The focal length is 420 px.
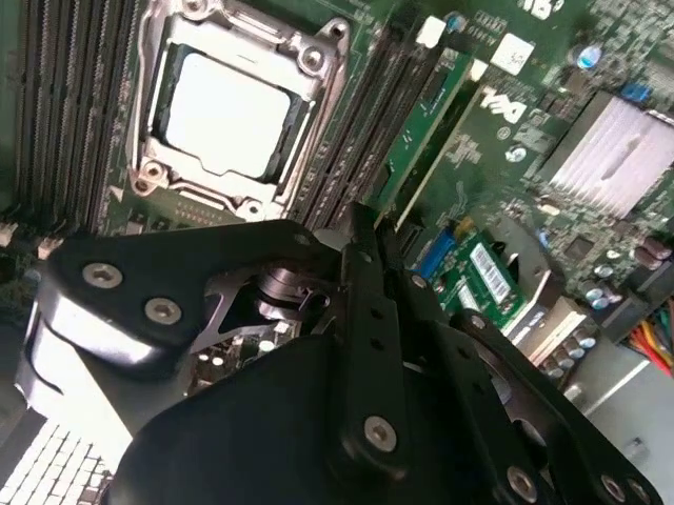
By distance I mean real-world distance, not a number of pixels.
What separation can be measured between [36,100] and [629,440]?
321 mm

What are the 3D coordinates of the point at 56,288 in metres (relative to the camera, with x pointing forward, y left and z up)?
(0.068, 0.046, -0.007)

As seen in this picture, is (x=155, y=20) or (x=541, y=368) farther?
(x=541, y=368)

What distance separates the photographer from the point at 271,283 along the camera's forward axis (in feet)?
0.368

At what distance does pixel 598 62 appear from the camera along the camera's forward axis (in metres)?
0.167

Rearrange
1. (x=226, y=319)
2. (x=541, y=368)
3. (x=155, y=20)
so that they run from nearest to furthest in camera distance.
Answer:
(x=226, y=319) → (x=155, y=20) → (x=541, y=368)

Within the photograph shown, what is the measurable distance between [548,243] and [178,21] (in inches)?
7.65

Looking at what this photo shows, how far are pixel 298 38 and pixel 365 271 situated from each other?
0.315ft

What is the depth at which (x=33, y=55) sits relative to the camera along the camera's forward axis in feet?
0.526

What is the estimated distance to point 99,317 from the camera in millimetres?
67

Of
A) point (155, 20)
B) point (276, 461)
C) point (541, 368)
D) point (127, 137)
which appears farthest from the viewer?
point (541, 368)

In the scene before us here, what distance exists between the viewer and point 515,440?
7.6cm

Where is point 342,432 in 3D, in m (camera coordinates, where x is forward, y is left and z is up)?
(0.063, -0.001, -0.028)

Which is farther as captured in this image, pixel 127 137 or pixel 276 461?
pixel 127 137

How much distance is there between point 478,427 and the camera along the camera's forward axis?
0.243 ft

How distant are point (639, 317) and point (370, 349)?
195 mm

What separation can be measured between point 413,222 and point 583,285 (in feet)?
0.347

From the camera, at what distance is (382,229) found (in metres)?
0.154

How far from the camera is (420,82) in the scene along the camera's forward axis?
0.548 feet

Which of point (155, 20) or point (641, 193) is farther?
point (641, 193)

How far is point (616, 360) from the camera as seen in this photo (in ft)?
0.761

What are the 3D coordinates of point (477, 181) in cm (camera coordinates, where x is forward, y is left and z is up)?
(19.3, -6.6, 3.2)

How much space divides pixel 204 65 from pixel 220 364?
0.158 meters
